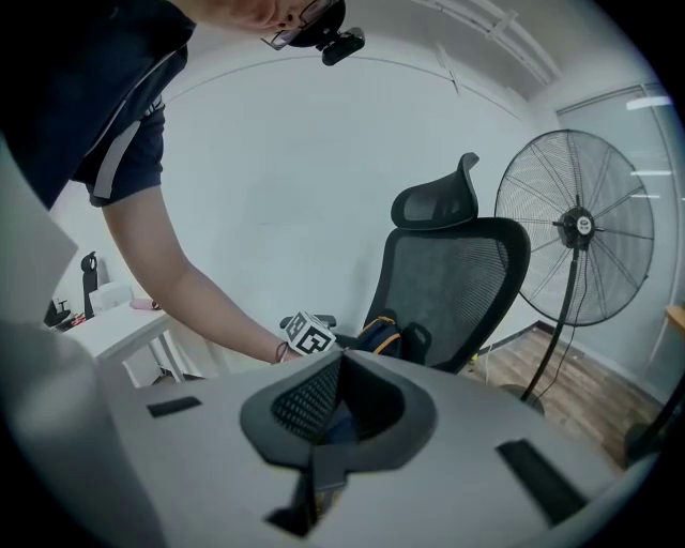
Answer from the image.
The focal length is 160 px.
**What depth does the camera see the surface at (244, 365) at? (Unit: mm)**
712

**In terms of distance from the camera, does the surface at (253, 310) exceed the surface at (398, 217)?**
Yes.

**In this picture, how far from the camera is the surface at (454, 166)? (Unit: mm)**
716

